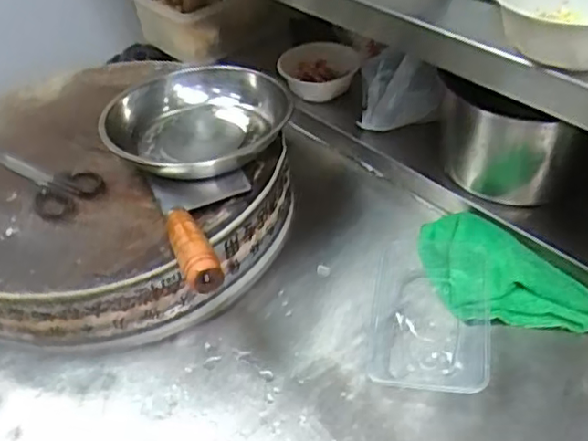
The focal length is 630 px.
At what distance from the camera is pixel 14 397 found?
1.979 ft

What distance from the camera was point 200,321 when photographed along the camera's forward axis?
65.7 centimetres

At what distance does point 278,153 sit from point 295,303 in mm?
170

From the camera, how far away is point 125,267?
59.6 cm

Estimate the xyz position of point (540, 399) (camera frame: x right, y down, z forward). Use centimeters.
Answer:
(21.8, 15.8, 55.6)

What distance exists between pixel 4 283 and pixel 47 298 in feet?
0.152

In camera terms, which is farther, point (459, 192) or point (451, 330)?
point (459, 192)

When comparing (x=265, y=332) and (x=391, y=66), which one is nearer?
(x=265, y=332)

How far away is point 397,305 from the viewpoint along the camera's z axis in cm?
64.0

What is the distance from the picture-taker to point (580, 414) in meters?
0.545

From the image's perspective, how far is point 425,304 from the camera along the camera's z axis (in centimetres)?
63.5

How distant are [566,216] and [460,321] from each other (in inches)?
6.44

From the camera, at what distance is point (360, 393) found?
572mm

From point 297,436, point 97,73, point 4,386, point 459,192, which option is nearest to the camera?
point 297,436

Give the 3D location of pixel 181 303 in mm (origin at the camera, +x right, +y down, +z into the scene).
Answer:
(-112, 83, 624)

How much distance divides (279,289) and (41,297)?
0.236m

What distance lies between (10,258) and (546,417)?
520mm

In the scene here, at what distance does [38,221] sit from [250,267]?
0.744 ft

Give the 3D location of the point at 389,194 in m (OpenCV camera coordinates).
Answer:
(0.118, -0.033, 0.777)

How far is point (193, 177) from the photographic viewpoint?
659 millimetres

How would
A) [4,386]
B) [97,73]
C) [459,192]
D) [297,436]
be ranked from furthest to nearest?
[97,73] → [459,192] → [4,386] → [297,436]

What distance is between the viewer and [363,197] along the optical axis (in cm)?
79.4
